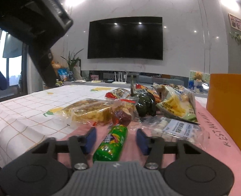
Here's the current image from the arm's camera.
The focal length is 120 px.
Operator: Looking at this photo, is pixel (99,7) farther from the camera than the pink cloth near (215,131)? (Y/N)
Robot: Y.
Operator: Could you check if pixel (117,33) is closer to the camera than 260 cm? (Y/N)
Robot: Y.
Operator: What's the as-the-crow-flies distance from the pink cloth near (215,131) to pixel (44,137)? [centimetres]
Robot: 28.1 cm.
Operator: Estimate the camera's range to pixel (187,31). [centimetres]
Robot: 143.4 cm.
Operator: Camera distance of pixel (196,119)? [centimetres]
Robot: 21.2 cm.
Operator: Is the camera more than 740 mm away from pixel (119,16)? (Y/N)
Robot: Y.
